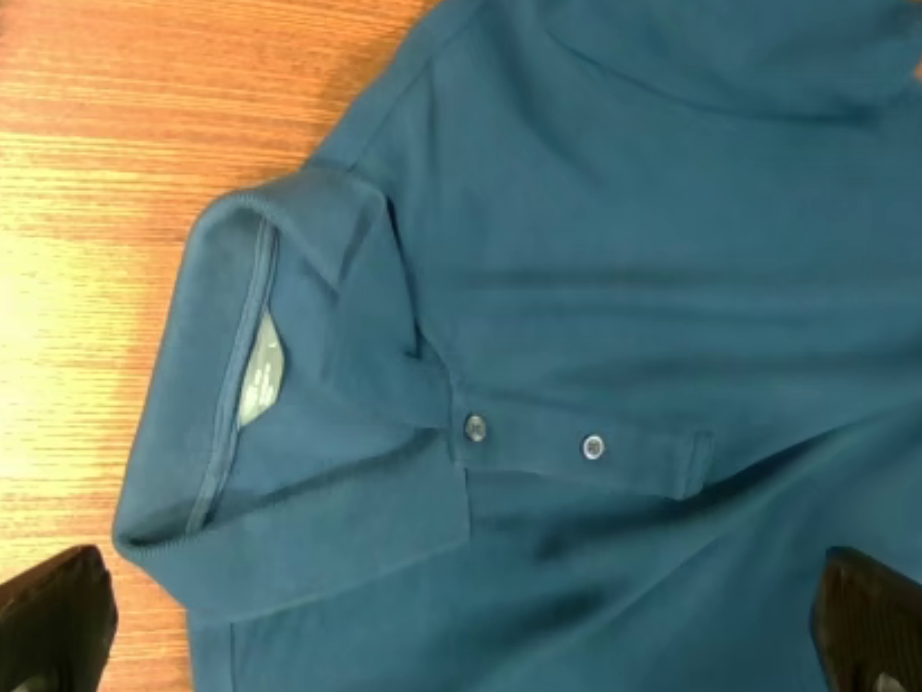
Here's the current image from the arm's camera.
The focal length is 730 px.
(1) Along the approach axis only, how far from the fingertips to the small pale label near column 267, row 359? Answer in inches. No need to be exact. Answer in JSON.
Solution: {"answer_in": 7}
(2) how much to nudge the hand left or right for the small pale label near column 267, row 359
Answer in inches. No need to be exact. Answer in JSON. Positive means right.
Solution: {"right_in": -3}
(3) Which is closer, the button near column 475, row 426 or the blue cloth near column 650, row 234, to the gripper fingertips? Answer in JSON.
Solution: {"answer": "button"}
